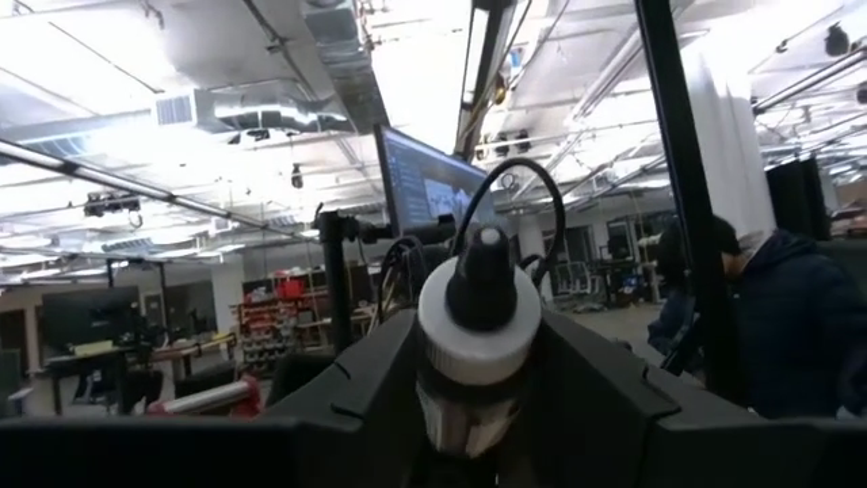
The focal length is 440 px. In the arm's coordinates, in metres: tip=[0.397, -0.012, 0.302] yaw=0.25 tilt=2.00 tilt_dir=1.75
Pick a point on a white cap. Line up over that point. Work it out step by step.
White cap: pixel (477, 354)
Spot straight below the gripper: (489, 395)
Error right in the image ≈ -0.001 m
Error up in the image ≈ -0.013 m, after correcting for the viewing angle (in raw pixels, the point is above the landing spot)
Image right, in the arm's axes = (cos(yaw), sin(yaw)) = (cos(0.25), sin(0.25)) = (0.969, 0.247)
Image up, in the arm's axes = (-sin(yaw), cos(yaw)) = (-0.247, 0.969)
Move = error right × image right + error up × image up = -0.001 × (0.969, 0.247) + (-0.013) × (-0.247, 0.969) = (0.002, -0.013) m
New position = tip + move = (0.397, -0.012) + (0.002, -0.013) = (0.399, -0.025) m
Distance to move = √(0.002² + (-0.013)²) = 0.013 m
Lined up to begin with (within 0.02 m)? 0.013 < 0.02, so yes
